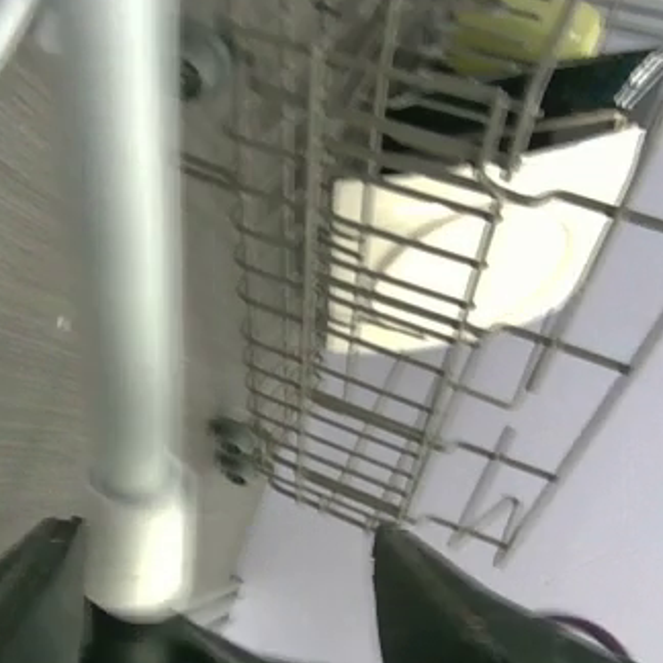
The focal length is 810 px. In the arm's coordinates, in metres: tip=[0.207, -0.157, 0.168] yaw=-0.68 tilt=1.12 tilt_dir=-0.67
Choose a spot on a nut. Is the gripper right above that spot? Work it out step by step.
Nut: pixel (140, 531)
Where the gripper would land: (167, 505)
Gap right in the picture ≈ -0.007 m
Gap up in the picture ≈ -0.001 m
Picture right, in the arm's axes = (cos(yaw), sin(yaw)) = (cos(-0.68), sin(-0.68)) = (0.778, -0.629)
Picture up, in the arm's axes = (-sin(yaw), cos(yaw)) = (0.629, 0.778)
Move = gap right × picture right + gap up × picture up = -0.007 × (0.778, -0.629) + (-0.001) × (0.629, 0.778) = (-0.006, 0.004) m
Target = tip + move = (0.207, -0.157) + (-0.006, 0.004) = (0.201, -0.153) m
Length of the move = √((-0.006)² + 0.004²) = 0.007 m
Lined up (within 0.02 m)? 0.007 < 0.02, so yes
